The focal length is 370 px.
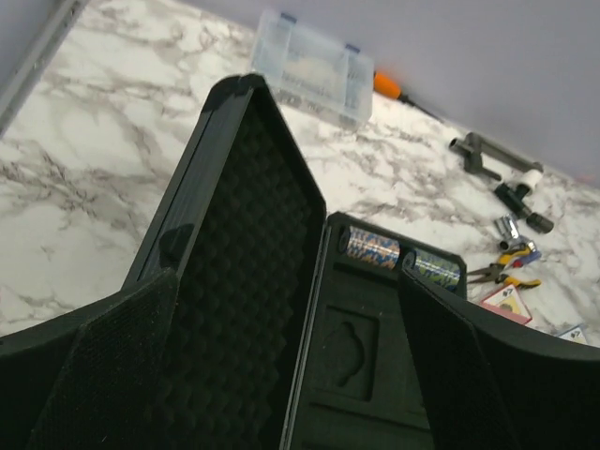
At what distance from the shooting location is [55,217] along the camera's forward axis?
38.3cm

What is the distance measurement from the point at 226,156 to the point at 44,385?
196 millimetres

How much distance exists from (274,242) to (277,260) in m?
0.021

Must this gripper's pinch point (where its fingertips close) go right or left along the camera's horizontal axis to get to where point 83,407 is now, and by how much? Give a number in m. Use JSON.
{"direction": "left", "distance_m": 0.045}

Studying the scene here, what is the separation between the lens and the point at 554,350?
67 mm

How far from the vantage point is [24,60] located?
450mm

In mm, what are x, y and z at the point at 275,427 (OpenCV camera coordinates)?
(-26, 186, 343)

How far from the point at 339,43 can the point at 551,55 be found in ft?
1.124

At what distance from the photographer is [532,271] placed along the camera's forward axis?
0.657m

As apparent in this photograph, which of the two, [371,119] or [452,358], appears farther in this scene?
[371,119]

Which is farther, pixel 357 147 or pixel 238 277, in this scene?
pixel 357 147

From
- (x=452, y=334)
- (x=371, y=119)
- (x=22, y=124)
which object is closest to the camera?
(x=452, y=334)

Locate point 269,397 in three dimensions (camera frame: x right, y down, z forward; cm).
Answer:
(-3.2, 16.2, 35.1)

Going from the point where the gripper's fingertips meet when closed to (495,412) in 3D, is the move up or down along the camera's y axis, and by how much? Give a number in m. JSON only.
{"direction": "down", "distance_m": 0.019}

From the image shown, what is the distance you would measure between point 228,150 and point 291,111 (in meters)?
0.343

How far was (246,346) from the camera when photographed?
13.07 inches

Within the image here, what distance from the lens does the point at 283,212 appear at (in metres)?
0.404

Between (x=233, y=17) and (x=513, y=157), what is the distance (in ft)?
1.940

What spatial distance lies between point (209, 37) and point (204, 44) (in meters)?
0.019

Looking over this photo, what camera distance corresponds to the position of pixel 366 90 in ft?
1.953

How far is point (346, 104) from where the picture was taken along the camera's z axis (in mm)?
572

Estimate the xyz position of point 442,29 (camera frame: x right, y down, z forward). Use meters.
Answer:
(0.218, -0.314, 0.572)

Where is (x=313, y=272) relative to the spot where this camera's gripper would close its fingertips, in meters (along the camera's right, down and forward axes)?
(0.019, 0.030, 0.267)

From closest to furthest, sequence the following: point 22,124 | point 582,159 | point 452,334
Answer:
point 452,334 → point 22,124 → point 582,159

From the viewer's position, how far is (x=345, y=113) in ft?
1.871

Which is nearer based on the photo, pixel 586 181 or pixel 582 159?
pixel 582 159

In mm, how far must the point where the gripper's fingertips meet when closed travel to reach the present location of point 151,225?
129
